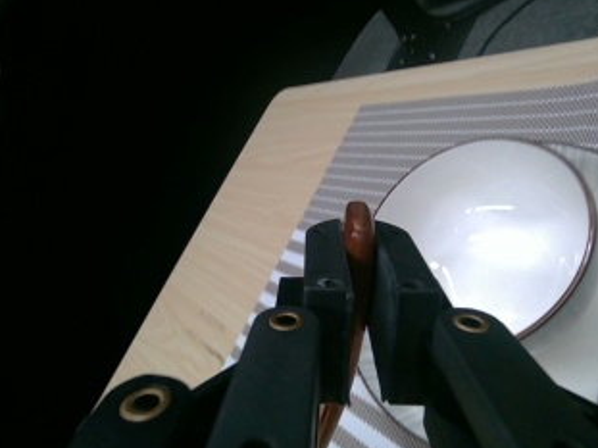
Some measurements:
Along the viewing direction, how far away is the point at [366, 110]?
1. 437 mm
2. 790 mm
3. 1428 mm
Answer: 1
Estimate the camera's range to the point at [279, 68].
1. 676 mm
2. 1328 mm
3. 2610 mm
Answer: 2
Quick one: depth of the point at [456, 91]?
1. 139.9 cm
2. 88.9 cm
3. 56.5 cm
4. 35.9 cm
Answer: 4
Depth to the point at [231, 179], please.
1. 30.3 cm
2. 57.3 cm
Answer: 2
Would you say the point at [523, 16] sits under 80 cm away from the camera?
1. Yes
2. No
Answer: 2
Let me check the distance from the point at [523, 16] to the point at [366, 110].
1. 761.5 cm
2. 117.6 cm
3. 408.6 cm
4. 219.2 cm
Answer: 2
